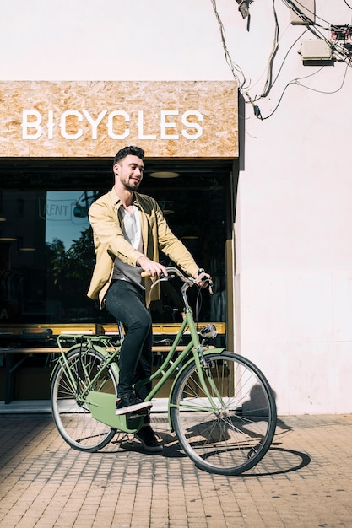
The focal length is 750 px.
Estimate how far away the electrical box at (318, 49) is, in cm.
801.6
